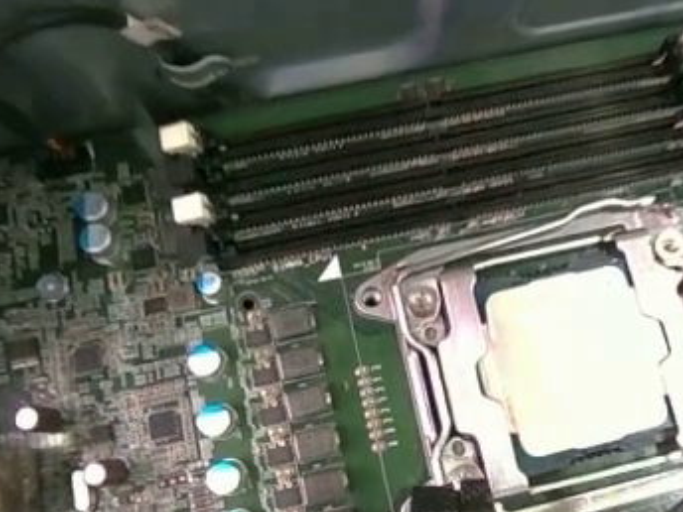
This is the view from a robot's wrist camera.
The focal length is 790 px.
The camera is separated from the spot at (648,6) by 8.7 inches.
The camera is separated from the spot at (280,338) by 8.2 inches.
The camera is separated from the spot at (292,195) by 8.6 inches.
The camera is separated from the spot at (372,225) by 8.5 inches.
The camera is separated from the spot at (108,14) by 7.0 inches.
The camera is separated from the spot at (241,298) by 8.4 inches.
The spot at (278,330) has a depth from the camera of 8.2 inches.
